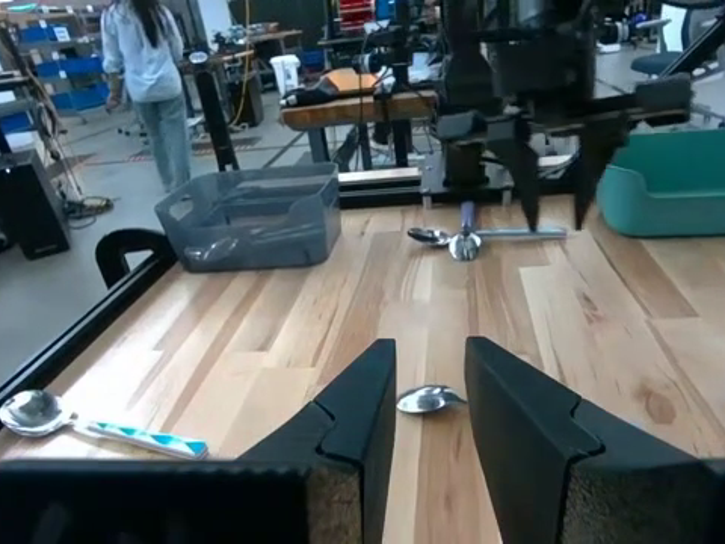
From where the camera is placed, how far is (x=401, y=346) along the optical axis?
0.404 metres

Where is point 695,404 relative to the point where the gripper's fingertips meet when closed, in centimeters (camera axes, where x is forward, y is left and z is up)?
(19.2, -19.8, -6.5)

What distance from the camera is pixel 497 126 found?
0.380 meters

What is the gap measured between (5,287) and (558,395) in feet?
11.701

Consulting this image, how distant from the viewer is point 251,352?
0.429m

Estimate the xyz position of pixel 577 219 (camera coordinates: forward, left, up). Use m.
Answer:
(0.368, -0.166, 0.040)

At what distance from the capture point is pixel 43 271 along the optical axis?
3082 mm

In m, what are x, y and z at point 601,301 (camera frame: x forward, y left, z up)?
(0.417, -0.211, -0.026)

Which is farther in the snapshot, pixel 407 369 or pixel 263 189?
pixel 263 189

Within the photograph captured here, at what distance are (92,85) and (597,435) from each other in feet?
21.297

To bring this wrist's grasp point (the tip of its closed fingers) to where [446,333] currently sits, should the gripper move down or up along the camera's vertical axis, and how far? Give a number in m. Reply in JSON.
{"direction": "down", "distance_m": 0.032}

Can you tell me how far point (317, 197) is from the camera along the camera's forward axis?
0.538 meters

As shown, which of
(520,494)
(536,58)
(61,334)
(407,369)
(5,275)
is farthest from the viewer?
(5,275)

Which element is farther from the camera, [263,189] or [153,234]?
[263,189]

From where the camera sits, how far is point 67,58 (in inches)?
199.35

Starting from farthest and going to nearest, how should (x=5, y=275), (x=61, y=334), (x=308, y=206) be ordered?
(x=5, y=275) > (x=308, y=206) > (x=61, y=334)

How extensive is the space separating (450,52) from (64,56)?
5.728 meters

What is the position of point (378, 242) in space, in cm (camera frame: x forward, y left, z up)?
(59.9, -2.0, 3.6)

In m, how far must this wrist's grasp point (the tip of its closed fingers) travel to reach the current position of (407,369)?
0.274

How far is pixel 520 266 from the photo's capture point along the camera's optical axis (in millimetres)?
494

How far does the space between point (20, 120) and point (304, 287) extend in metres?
5.238

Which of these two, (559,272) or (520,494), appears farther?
(559,272)

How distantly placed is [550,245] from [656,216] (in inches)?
4.28

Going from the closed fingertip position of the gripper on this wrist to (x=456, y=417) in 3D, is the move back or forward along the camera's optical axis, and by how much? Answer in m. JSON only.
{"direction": "forward", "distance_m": 0.216}

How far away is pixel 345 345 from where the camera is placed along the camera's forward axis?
41.8 cm

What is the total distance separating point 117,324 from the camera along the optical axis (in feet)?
1.671

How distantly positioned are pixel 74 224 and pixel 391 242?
3.923 m
